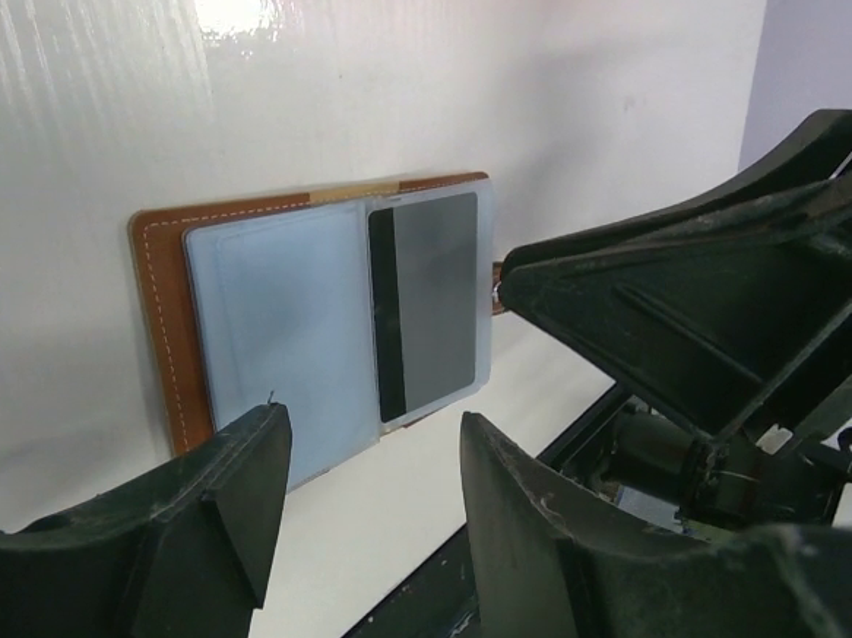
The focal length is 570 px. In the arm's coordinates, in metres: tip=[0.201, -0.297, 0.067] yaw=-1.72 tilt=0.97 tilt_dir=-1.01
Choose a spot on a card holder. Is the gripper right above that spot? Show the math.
Card holder: pixel (282, 336)
Spot straight below the gripper: (257, 371)
Offset right in the image ≈ 0.011 m
Offset up in the image ≈ 0.010 m
Image right, in the arm's axes = (cos(yaw), sin(yaw)) = (cos(-1.72), sin(-1.72)) = (-0.149, -0.989)
Image up, in the arm's axes = (-sin(yaw), cos(yaw)) = (0.989, -0.149)
Move = offset right * image right + offset up * image up = 0.011 * (-0.149, -0.989) + 0.010 * (0.989, -0.149) = (0.008, -0.012) m
Goal = tip + move = (0.201, -0.297) + (0.008, -0.012) = (0.209, -0.309) m
Distance to move = sqrt(0.008^2 + (-0.012)^2) = 0.014 m
Lined up (within 0.02 m)? 0.014 < 0.02, so yes
